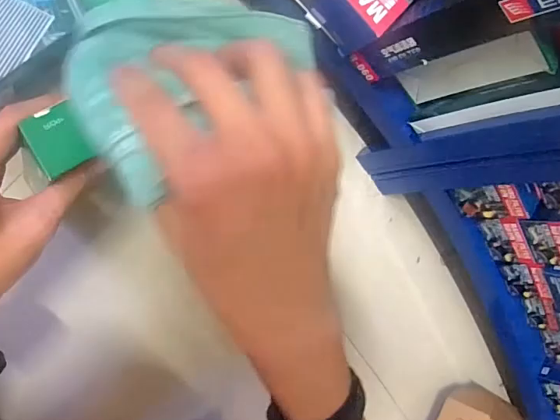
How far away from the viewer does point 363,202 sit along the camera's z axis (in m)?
0.665

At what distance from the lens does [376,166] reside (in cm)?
65.4

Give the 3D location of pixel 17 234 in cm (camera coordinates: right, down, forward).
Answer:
(-15.4, 1.1, 25.5)

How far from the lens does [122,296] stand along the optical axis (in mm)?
506

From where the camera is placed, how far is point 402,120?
1.913ft

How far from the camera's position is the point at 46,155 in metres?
0.238

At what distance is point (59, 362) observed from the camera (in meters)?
0.455

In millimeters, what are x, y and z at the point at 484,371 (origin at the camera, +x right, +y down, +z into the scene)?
(387, 256, 781)

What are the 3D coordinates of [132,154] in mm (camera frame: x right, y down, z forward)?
(-65, -26, 210)

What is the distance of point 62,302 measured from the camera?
473mm

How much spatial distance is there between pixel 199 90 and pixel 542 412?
2.798 feet

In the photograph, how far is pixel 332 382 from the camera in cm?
26.6

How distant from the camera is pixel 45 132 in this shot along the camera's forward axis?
0.239m
